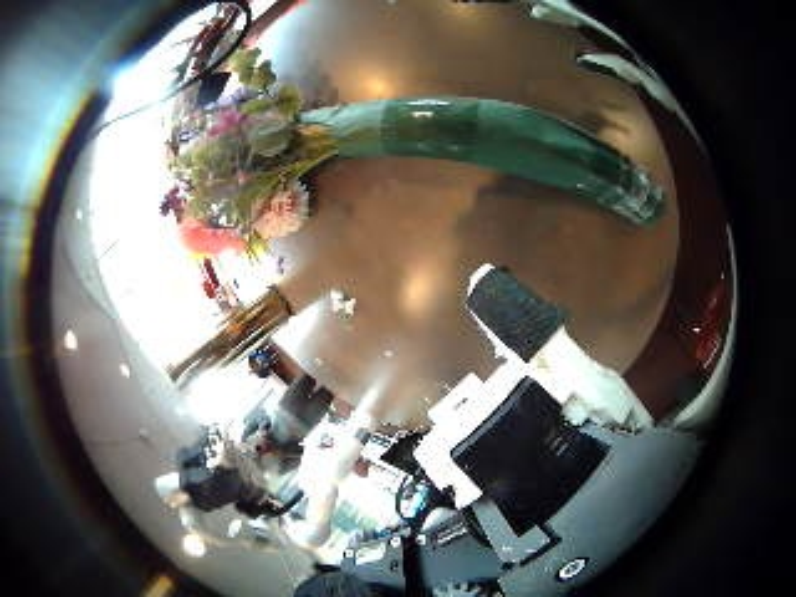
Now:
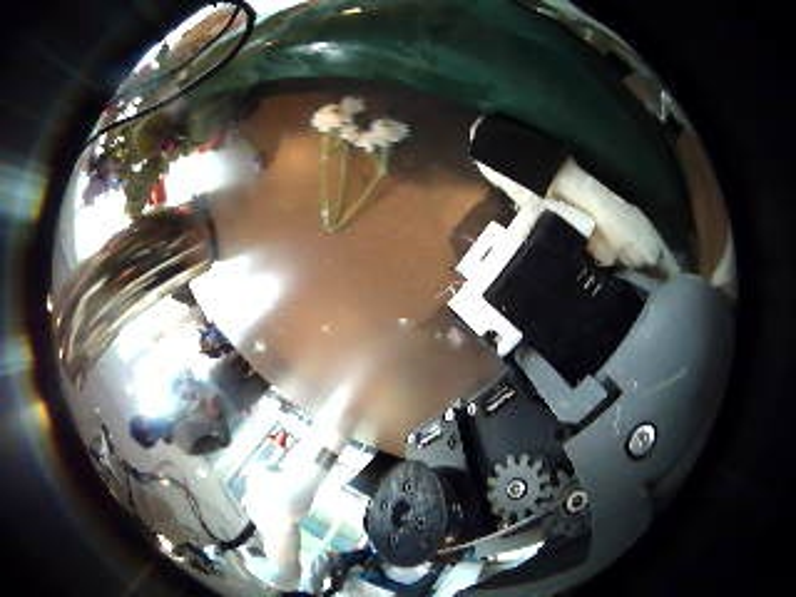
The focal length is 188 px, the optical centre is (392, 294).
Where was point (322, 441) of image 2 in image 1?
[359, 423]
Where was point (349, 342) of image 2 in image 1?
[360, 354]
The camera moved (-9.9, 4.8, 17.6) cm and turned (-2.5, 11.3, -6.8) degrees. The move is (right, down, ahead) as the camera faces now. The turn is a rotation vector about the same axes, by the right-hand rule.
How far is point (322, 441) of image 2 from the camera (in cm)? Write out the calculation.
In image 1: (359, 423)
Lens distortion: too large to triangulate
Depth by eye ≈ 32.0 cm
